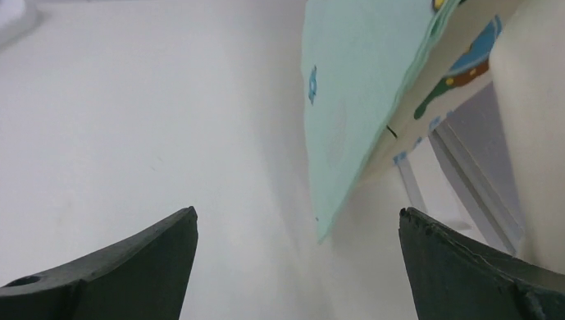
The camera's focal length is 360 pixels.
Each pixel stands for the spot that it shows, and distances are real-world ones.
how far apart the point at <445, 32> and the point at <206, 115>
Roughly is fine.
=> 10 inches
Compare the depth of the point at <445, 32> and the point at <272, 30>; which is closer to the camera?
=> the point at <445, 32>
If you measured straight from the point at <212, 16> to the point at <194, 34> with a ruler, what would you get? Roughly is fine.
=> 2 inches
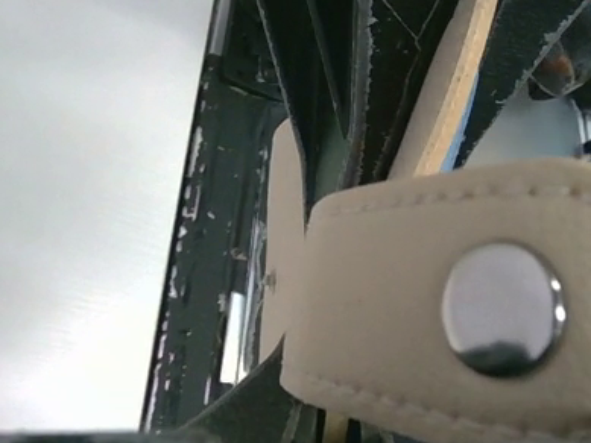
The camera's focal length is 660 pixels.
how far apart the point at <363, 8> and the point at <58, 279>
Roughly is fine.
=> 16 inches
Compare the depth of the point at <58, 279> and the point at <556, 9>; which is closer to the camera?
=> the point at <556, 9>
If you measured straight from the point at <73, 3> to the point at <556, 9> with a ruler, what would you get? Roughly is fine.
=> 20 inches
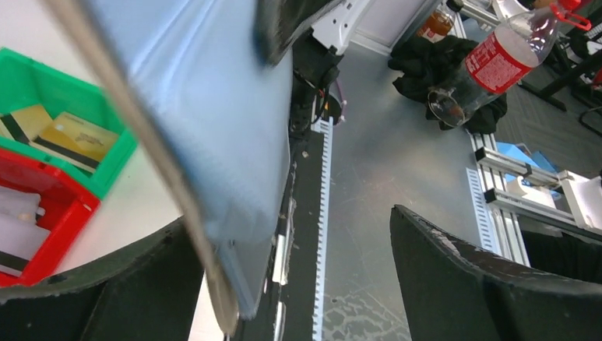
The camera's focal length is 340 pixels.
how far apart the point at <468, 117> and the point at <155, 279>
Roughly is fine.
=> 32 inches
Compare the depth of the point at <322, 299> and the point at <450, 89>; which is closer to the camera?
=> the point at <322, 299>
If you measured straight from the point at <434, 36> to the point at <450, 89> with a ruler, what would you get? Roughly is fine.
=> 7 inches
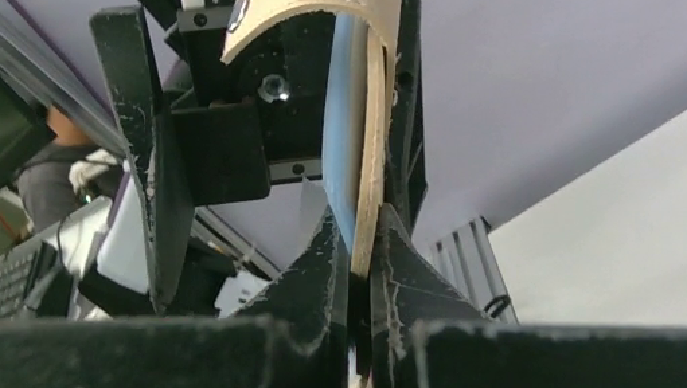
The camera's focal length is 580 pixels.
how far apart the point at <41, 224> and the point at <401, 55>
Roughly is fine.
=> 52 inches
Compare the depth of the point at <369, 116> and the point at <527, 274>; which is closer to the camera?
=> the point at <369, 116>
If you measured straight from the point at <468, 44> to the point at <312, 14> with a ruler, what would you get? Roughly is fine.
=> 20 inches
